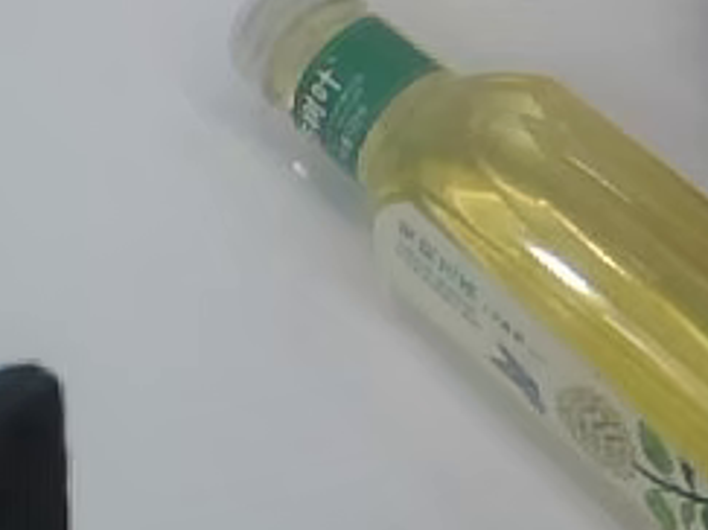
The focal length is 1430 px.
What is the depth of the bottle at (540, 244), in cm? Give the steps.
True span ≈ 7.1 cm
Edges: (449, 337), (640, 145)
Span in pixels = sqrt((640 - 449)^2 + (337 - 145)^2) = 271 px
Depth = focal length * true span / span in pixels = 1430 * 7.1 / 271 = 37.5 cm
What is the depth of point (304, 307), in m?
0.401
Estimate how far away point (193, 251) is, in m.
0.412
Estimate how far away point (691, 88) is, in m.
0.449
